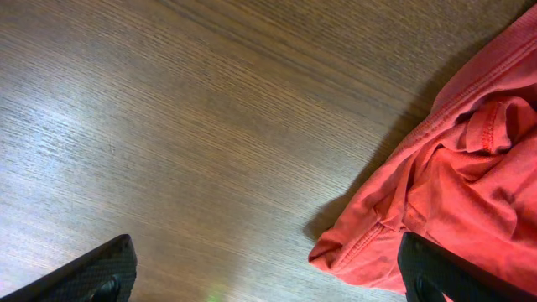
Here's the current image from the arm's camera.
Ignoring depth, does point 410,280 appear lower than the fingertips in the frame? Yes
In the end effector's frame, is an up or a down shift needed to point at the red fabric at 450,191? Down
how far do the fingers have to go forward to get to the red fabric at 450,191 Approx. 3.8 in
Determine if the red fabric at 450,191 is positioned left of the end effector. No
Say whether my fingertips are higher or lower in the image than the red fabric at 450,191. Lower
